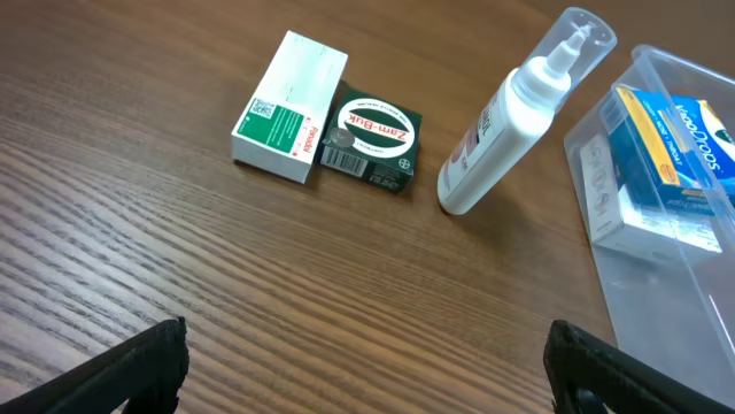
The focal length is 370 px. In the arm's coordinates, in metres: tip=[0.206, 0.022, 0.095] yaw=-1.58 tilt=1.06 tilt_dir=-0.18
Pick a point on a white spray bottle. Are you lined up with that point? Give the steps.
White spray bottle: pixel (517, 116)
Spot straight below the gripper: (299, 392)
Error right in the image: about 0.089 m
Error up in the image: about 0.127 m
Image right, in the arm's axes = (cos(yaw), sin(yaw)) = (cos(-1.58), sin(-1.58)) = (-0.009, -1.000)
Image up, in the arm's axes = (-sin(yaw), cos(yaw)) = (1.000, -0.009)
Move = error right * image right + error up * image up = 0.089 * (-0.009, -1.000) + 0.127 * (1.000, -0.009) = (0.126, -0.090) m
New position = tip + move = (0.206, 0.022) + (0.126, -0.090) = (0.332, -0.068) m
Distance to move = sqrt(0.126^2 + (-0.090)^2) = 0.155 m
Lined up (within 0.02 m)? 0.155 >= 0.02, so no
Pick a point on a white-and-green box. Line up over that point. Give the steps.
White-and-green box: pixel (279, 128)
Spot straight below the gripper: (299, 392)
Error right in the image: about -0.032 m
Error up in the image: about 0.147 m
Image right, in the arm's axes = (cos(yaw), sin(yaw)) = (cos(-1.58), sin(-1.58)) = (-0.009, -1.000)
Image up, in the arm's axes = (-sin(yaw), cos(yaw)) = (1.000, -0.009)
Move = error right * image right + error up * image up = -0.032 * (-0.009, -1.000) + 0.147 * (1.000, -0.009) = (0.147, 0.031) m
New position = tip + move = (0.206, 0.022) + (0.147, 0.031) = (0.353, 0.053) m
Distance to move = sqrt(0.147^2 + 0.031^2) = 0.150 m
Lined up to begin with (within 0.02 m)? 0.150 >= 0.02, so no
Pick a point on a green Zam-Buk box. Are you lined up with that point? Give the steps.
Green Zam-Buk box: pixel (371, 142)
Spot straight below the gripper: (299, 392)
Error right in the image: about 0.029 m
Error up in the image: about 0.153 m
Image right, in the arm's axes = (cos(yaw), sin(yaw)) = (cos(-1.58), sin(-1.58)) = (-0.009, -1.000)
Image up, in the arm's axes = (-sin(yaw), cos(yaw)) = (1.000, -0.009)
Move = error right * image right + error up * image up = 0.029 * (-0.009, -1.000) + 0.153 * (1.000, -0.009) = (0.153, -0.030) m
New position = tip + move = (0.206, 0.022) + (0.153, -0.030) = (0.359, -0.008) m
Distance to move = sqrt(0.153^2 + (-0.030)^2) = 0.156 m
Lined up (within 0.02 m)? 0.156 >= 0.02, so no
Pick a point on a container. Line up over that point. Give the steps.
Container: pixel (667, 282)
Spot straight below the gripper: (299, 392)
Error right in the image: about 0.209 m
Error up in the image: about 0.063 m
Image right, in the arm's axes = (cos(yaw), sin(yaw)) = (cos(-1.58), sin(-1.58)) = (-0.009, -1.000)
Image up, in the arm's axes = (-sin(yaw), cos(yaw)) = (1.000, -0.009)
Move = error right * image right + error up * image up = 0.209 * (-0.009, -1.000) + 0.063 * (1.000, -0.009) = (0.061, -0.210) m
New position = tip + move = (0.206, 0.022) + (0.061, -0.210) = (0.267, -0.188) m
Distance to move = sqrt(0.061^2 + (-0.210)^2) = 0.219 m
Lined up to begin with (within 0.02 m)? 0.219 >= 0.02, so no
